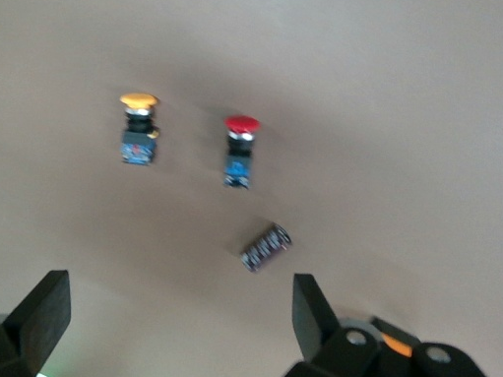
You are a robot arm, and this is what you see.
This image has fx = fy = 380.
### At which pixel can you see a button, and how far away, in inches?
[240, 148], 17.0 inches

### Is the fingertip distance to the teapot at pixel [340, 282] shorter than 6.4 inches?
I'd need a view that shows the teapot, and this one doesn't.

